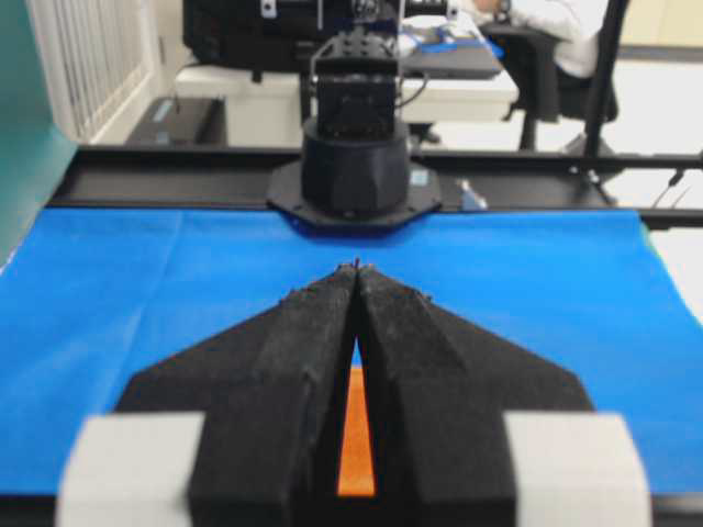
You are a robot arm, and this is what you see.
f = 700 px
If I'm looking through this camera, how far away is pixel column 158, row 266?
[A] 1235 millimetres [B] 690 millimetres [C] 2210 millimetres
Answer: B
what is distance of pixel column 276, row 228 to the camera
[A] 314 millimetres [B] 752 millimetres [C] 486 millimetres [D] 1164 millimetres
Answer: B
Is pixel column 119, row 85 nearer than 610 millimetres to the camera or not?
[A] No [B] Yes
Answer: A
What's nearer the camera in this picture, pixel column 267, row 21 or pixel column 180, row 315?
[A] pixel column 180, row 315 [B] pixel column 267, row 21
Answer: A
